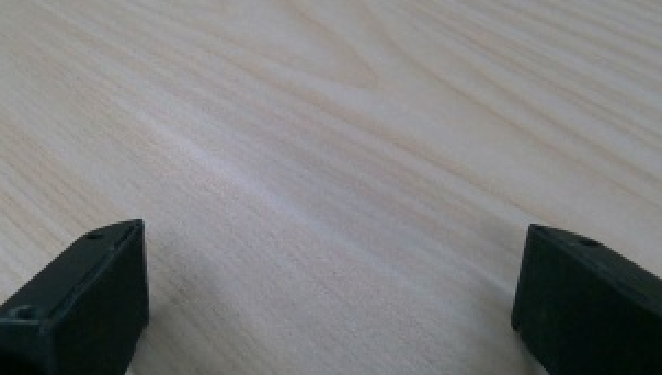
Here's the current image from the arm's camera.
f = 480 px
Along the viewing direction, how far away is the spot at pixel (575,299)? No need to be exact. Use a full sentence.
From where the picture was taken, the spot at pixel (575,299) is about 8 centimetres away.
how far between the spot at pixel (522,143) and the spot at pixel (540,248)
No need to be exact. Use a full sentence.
The direct distance between the spot at pixel (522,143) and the spot at pixel (540,248) works out to 6 centimetres.
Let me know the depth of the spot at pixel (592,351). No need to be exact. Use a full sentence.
Along the camera's viewing axis, the spot at pixel (592,351) is 7 centimetres out.
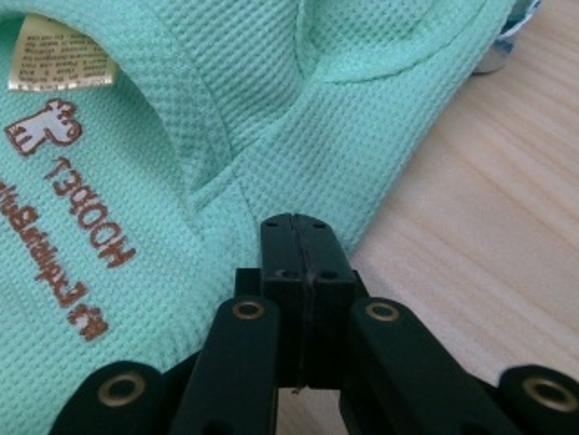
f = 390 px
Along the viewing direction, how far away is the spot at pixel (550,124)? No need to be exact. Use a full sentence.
From where the picture was taken, the spot at pixel (550,124) is about 14 centimetres away.
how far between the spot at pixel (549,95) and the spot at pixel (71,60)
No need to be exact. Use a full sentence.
The direct distance between the spot at pixel (549,95) and the spot at pixel (71,60) works out to 16 centimetres.
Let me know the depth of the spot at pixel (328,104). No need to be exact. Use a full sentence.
Along the camera's viewing axis, the spot at pixel (328,104) is 12 centimetres out.
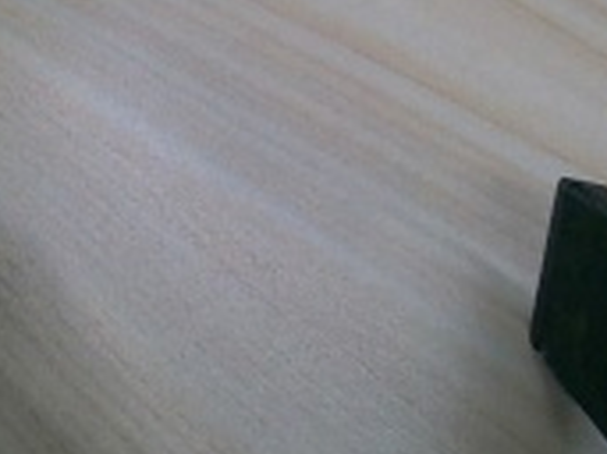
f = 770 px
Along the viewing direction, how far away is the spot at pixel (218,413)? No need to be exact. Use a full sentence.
From where the picture was taken, the spot at pixel (218,413) is about 10 centimetres away.
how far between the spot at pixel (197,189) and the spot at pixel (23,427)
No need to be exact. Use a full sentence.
The direct distance between the spot at pixel (197,189) and the spot at pixel (23,427) works out to 4 centimetres.
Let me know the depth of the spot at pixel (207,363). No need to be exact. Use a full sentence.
Along the camera's viewing axis, the spot at pixel (207,363) is 10 centimetres out.
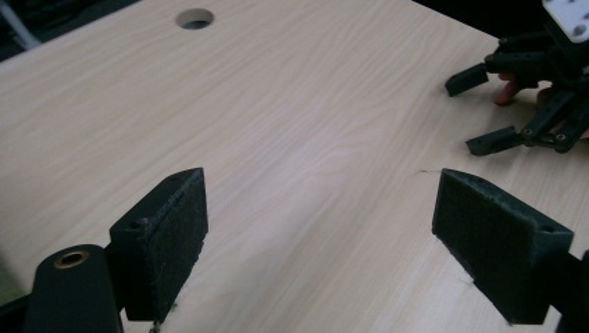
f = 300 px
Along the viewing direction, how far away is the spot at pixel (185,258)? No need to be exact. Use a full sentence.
From where the picture was taken, the spot at pixel (185,258) is about 8 centimetres away.
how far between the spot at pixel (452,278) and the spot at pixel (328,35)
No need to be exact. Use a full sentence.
The direct distance between the spot at pixel (452,278) and the spot at pixel (328,35) works out to 31 centimetres.
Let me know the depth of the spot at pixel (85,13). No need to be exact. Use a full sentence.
Along the camera's viewing axis, the spot at pixel (85,13) is 149 centimetres out.
